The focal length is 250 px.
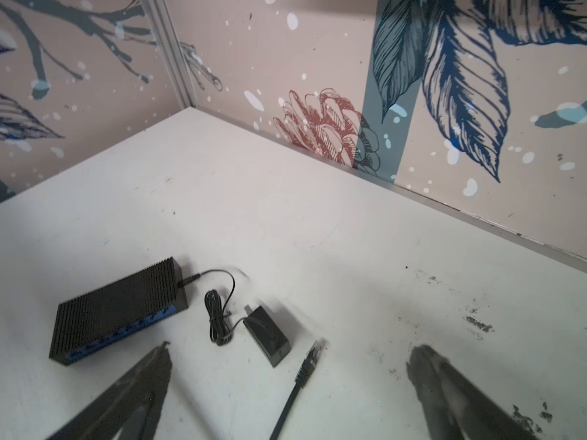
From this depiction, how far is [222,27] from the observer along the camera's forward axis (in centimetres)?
52.5

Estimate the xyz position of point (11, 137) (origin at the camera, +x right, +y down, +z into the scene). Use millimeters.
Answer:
(-584, -160, 507)

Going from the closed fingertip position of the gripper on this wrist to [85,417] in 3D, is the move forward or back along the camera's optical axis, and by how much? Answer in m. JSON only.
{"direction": "back", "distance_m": 0.033}

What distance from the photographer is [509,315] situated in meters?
0.284

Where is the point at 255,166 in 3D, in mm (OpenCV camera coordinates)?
(-76, -103, 502)

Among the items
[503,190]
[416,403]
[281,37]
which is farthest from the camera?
[281,37]

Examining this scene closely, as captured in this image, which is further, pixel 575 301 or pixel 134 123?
pixel 134 123

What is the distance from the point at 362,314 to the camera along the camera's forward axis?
0.977 ft

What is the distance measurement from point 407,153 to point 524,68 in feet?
0.548

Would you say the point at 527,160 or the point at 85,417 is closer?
the point at 85,417

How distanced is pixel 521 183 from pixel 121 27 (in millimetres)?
842

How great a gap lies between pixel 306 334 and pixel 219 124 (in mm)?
521

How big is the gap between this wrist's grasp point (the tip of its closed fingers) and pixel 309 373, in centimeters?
19.1

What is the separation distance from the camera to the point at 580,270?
0.314 meters

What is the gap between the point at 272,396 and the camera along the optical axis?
0.829 ft

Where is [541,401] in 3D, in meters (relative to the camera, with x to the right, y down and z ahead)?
(0.232, 0.159, 0.235)

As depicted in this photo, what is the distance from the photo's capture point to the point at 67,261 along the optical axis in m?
0.380

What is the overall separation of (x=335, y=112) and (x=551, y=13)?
28.7cm

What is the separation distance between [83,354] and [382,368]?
0.335 metres

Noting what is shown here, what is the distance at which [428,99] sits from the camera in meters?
0.361

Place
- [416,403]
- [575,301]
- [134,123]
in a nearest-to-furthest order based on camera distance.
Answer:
[416,403] < [575,301] < [134,123]

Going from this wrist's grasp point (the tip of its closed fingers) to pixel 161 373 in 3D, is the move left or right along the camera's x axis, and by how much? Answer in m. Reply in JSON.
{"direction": "left", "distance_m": 0.046}

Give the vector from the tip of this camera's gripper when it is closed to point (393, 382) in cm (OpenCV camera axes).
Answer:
(10.2, 10.4, 15.7)

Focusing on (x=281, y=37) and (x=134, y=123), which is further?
(x=134, y=123)

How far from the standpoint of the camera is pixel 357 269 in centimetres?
33.6

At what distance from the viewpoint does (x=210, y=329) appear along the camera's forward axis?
301 millimetres

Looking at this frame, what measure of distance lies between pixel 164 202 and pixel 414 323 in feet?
1.426
